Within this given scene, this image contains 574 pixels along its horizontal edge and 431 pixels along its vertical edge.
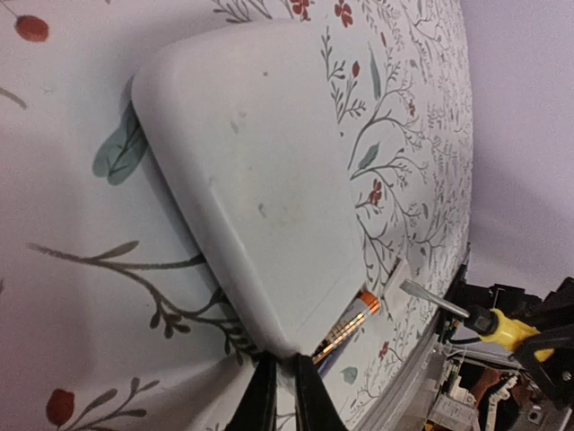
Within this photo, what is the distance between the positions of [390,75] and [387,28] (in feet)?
0.111

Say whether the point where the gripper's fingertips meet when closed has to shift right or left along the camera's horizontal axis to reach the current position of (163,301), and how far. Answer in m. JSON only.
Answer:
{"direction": "left", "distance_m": 0.031}

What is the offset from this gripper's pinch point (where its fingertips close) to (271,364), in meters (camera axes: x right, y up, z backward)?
(-0.004, 0.006, 0.009)

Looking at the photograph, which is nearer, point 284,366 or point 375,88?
point 284,366

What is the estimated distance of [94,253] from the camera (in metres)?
0.058

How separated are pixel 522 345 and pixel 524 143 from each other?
0.558m

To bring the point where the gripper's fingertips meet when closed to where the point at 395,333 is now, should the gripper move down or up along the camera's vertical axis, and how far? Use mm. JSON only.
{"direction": "down", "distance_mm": 48}

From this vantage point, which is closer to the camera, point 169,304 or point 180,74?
point 180,74

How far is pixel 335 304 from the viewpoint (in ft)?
0.337

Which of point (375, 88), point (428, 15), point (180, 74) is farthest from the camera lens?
point (428, 15)

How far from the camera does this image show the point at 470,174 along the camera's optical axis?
51.4 centimetres

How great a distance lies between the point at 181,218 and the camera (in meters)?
0.075

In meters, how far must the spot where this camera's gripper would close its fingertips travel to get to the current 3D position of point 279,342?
0.017

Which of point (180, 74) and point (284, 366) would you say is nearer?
point (180, 74)

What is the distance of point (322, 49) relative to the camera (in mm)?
113

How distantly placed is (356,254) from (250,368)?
0.186ft

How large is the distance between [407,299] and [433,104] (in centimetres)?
17.9

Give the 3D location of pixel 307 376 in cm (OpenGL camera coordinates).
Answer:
(0.6, -4.6, -7.7)

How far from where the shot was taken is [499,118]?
0.516 m

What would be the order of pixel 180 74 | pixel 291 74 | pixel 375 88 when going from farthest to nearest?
pixel 375 88
pixel 291 74
pixel 180 74

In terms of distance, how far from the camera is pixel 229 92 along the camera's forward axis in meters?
0.060

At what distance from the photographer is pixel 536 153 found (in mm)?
481

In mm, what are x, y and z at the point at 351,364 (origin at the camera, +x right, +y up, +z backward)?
(40, -92, -167)

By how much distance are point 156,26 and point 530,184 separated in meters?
0.708

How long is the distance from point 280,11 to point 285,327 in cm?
10.4

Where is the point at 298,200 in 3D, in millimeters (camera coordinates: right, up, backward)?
(4, 3, -81)

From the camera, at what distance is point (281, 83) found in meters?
0.071
